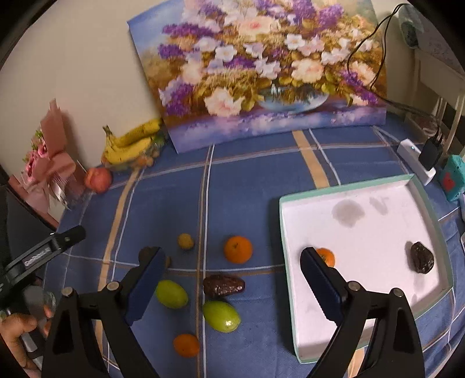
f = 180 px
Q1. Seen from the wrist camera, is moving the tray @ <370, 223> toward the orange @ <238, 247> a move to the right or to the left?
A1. Left.

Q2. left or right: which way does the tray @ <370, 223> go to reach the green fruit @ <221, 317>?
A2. Left.

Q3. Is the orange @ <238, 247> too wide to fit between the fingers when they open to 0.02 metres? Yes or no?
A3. Yes.

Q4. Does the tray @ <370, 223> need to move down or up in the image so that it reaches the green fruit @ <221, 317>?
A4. Down.

